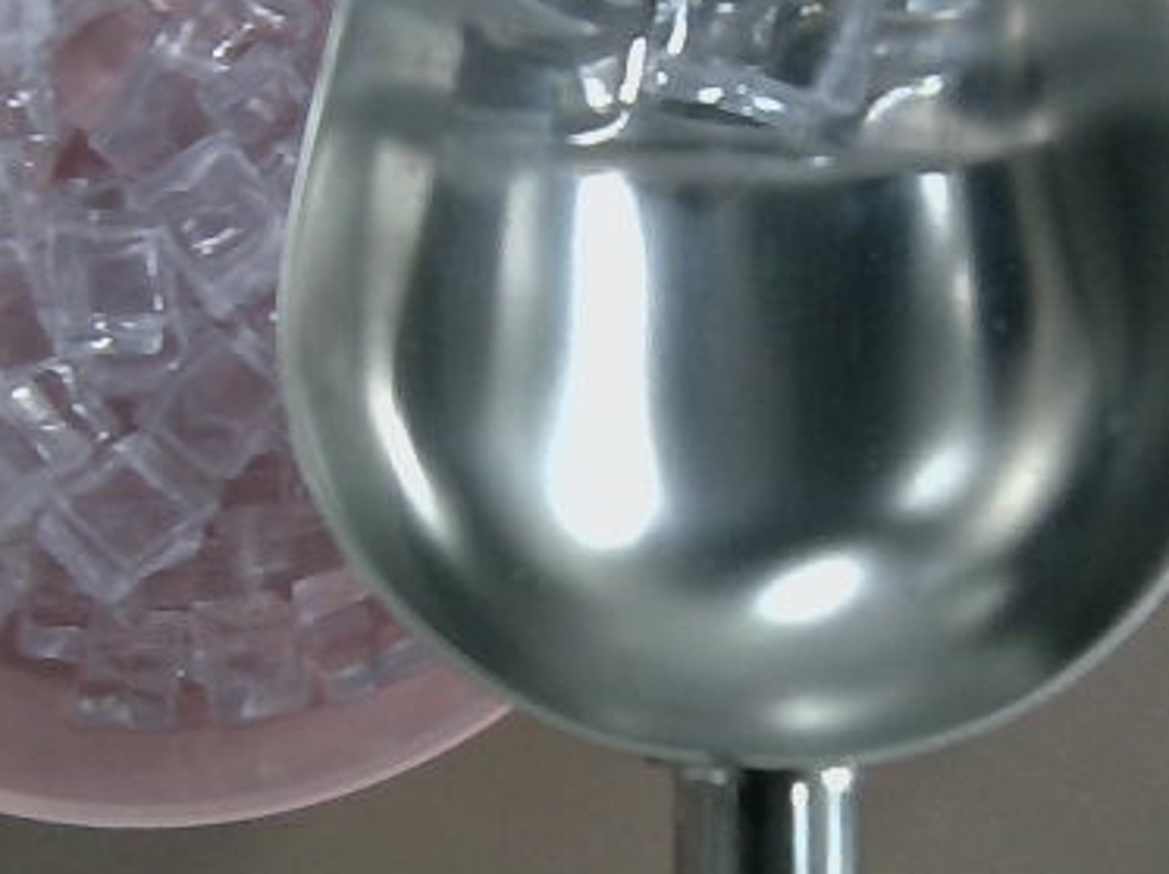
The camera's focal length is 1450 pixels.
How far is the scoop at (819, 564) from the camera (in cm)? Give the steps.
Physical size ≈ 7.6 cm
Edges: (343, 542), (1166, 580)
Size in pixels = sqrt((1166 - 343)^2 + (580 - 542)^2) = 824 px
Distance from the camera = focal length * physical size / size in pixels = 1450 * 7.6 / 824 = 13.4 cm
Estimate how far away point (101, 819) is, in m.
0.23
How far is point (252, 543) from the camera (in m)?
0.28
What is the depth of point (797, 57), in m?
0.14
